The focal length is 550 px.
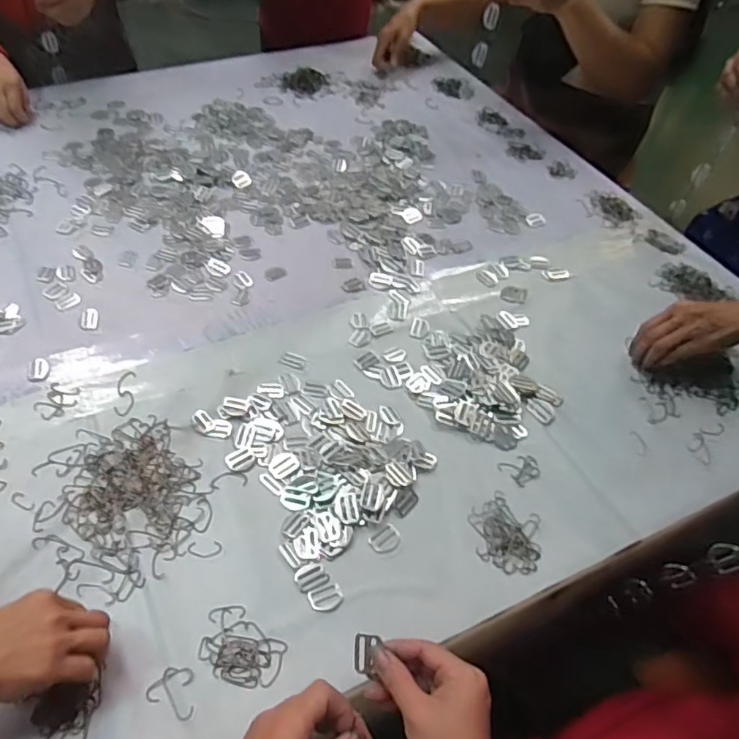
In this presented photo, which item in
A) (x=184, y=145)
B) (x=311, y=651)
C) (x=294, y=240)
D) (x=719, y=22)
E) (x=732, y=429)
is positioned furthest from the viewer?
(x=719, y=22)

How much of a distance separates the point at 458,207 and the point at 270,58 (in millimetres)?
655

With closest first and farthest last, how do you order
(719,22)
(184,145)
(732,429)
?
(732,429)
(184,145)
(719,22)

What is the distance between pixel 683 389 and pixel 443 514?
1.293ft

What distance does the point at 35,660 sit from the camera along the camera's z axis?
367 millimetres

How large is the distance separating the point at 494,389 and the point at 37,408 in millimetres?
552

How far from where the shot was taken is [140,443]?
1.970 ft

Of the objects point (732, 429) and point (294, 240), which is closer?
point (732, 429)

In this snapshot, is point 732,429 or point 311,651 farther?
point 732,429

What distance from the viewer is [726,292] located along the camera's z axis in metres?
0.932

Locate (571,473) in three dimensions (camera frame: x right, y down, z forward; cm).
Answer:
(23.0, 12.4, 66.4)

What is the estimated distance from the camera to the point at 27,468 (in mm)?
559

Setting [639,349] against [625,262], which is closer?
[639,349]

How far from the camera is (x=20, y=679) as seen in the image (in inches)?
14.12

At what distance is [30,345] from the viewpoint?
2.234ft

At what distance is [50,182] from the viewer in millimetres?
927

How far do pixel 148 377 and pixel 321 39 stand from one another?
1123 millimetres

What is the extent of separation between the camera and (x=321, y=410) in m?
0.665

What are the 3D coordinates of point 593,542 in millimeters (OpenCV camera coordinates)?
(234, 187, 600)

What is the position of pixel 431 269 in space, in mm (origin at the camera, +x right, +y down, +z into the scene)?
(88, -146, 882)

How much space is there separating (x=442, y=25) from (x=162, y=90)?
2.057 ft

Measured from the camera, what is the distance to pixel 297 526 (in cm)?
55.8

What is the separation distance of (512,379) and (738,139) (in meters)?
0.825
